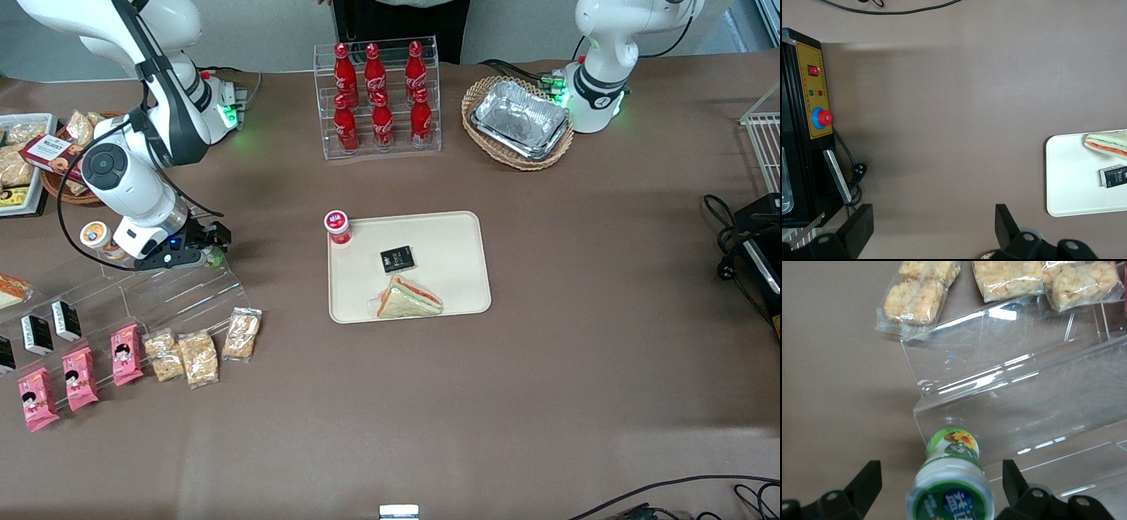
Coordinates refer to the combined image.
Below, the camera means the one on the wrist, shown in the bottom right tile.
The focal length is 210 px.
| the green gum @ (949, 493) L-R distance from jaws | 0.2 inches right |
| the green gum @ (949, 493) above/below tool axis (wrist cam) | 0.1 inches down |
